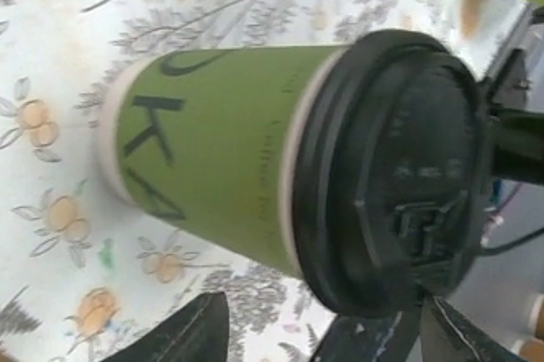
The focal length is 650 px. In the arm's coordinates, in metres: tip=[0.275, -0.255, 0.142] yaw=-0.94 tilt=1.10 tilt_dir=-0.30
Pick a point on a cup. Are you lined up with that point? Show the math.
Cup: at (220, 171)
Where the gripper would land if it went straight down: (9, 223)
Error right in the picture ≈ 0.026 m
Error up in the picture ≈ 0.022 m
Picture right, in the arm's axes = (cos(yaw), sin(yaw)) = (cos(-0.94), sin(-0.94)) = (0.590, -0.808)
Picture up, in the arm's axes = (-sin(yaw), cos(yaw)) = (0.808, 0.590)
Move = error right * picture right + error up * picture up = 0.026 * (0.590, -0.808) + 0.022 * (0.808, 0.590) = (0.033, -0.008) m
New position = tip + move = (0.275, -0.255) + (0.033, -0.008) = (0.308, -0.263) m
Length of the move = sqrt(0.033^2 + (-0.008)^2) = 0.034 m
Lined up (within 0.02 m)? 0.034 >= 0.02, so no
